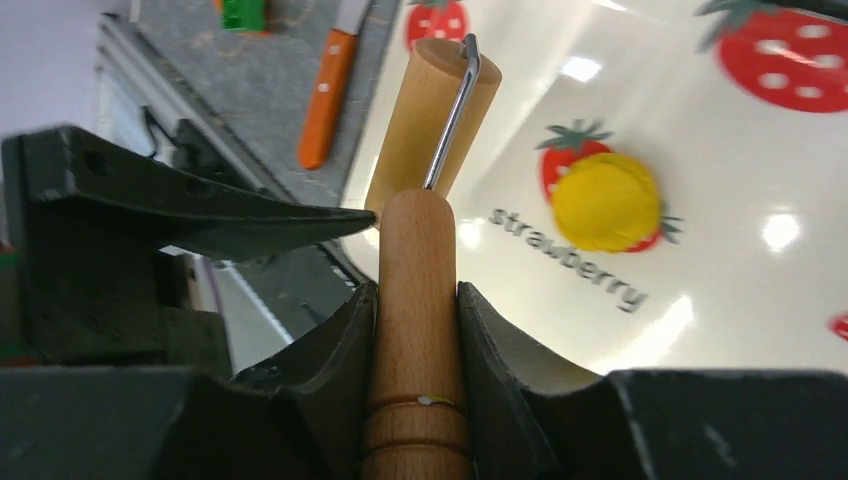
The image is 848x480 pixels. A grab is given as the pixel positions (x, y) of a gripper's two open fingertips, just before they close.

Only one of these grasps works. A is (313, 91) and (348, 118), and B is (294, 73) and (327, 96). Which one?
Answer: A

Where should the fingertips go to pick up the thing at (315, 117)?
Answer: [[309, 87], [354, 117]]

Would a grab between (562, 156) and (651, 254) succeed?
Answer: Yes

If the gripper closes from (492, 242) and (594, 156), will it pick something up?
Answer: No

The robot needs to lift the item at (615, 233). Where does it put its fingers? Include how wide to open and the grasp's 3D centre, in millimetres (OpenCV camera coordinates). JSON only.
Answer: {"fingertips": [[567, 149], [643, 260]], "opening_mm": 79, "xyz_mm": [109, -23, 256]}

